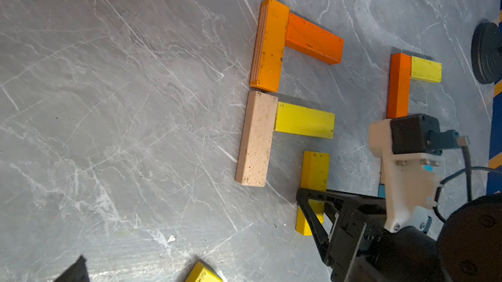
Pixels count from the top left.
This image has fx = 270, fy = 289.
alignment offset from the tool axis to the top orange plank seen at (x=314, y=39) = 0.104 meters to the right, 0.030 meters up
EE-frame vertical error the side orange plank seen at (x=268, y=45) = 0.031 meters up
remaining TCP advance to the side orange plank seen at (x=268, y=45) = 0.217 meters
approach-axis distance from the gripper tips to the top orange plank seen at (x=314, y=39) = 0.250 meters
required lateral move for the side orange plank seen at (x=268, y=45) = Right
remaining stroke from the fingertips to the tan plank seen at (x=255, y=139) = 0.172 meters
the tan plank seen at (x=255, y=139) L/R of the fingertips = Right
